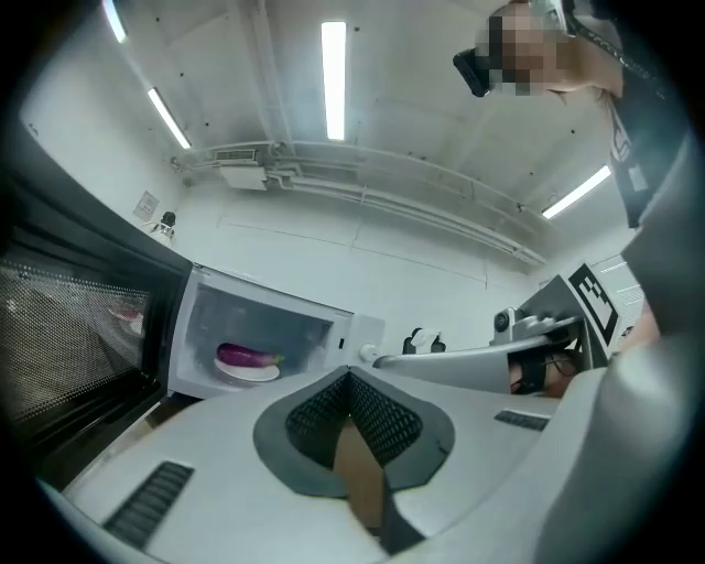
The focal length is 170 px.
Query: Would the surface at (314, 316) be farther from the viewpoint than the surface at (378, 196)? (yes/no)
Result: No
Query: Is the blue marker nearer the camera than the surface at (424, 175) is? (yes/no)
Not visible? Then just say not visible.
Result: not visible
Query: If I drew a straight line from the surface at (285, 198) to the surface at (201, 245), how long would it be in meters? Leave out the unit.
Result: 1.83
